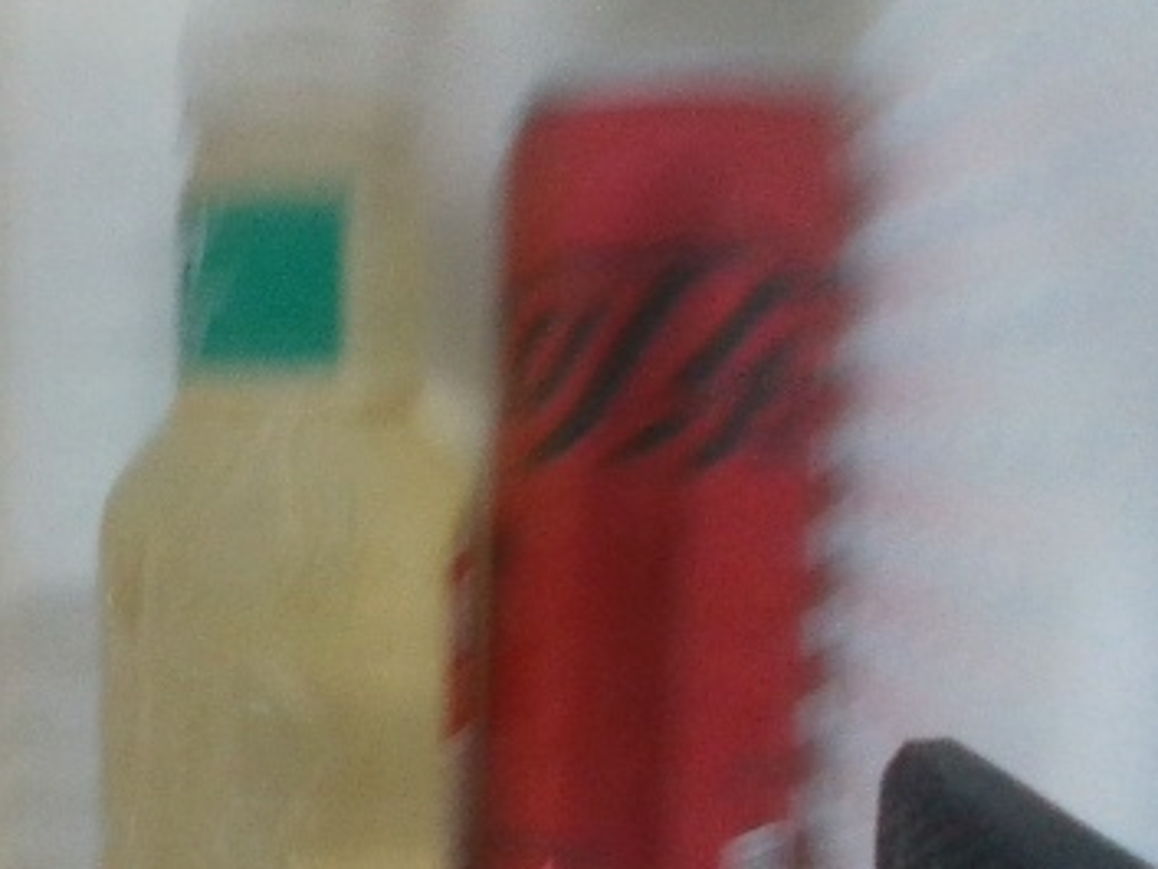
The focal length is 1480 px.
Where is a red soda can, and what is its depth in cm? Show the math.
Location: (654, 565)
Endpoints: (494, 537), (821, 561)
Apparent span = √((821 − 494)² + (561 − 537)²) = 328 px
True span ≈ 5.0 cm
Distance = focal length × true span ÷ apparent span = 1480 × 5.0 ÷ 328 = 22.6 cm
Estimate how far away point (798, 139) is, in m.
0.220
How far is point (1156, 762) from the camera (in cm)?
27.5
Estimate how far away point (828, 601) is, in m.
0.281
